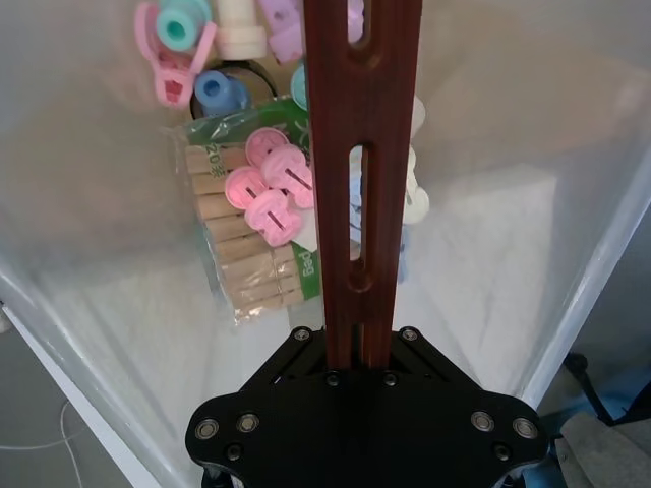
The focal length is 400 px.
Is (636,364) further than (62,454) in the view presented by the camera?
Yes

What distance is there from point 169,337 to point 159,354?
0.021 meters

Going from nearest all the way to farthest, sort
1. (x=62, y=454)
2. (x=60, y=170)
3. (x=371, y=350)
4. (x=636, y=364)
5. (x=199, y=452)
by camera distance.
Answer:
(x=199, y=452), (x=371, y=350), (x=60, y=170), (x=62, y=454), (x=636, y=364)

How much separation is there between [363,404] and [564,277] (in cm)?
39.2

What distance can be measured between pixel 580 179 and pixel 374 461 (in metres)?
0.389

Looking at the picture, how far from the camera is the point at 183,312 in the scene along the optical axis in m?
0.371

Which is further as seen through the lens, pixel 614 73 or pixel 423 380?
pixel 614 73

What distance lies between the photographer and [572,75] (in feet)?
1.162

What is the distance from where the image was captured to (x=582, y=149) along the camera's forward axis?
38.0 cm

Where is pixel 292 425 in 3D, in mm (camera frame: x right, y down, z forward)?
(-8, 49, 107)

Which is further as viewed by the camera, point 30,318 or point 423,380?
point 30,318

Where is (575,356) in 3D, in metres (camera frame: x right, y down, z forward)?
(0.837, 0.373, 1.315)

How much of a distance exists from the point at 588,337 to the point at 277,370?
152.9 centimetres

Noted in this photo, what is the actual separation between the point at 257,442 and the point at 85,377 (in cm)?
35.4

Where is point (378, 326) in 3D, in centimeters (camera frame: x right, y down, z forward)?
(1.7, 2.6, 12.4)

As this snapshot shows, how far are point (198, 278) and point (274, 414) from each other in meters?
0.272

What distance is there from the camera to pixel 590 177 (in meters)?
0.386

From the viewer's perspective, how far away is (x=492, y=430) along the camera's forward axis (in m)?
0.105

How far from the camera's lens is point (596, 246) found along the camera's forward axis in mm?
410

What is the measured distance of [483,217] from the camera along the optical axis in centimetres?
37.5

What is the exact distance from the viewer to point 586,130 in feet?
1.236

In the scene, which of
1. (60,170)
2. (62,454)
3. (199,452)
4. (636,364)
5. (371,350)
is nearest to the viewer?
(199,452)

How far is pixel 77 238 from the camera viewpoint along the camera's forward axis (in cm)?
35.0
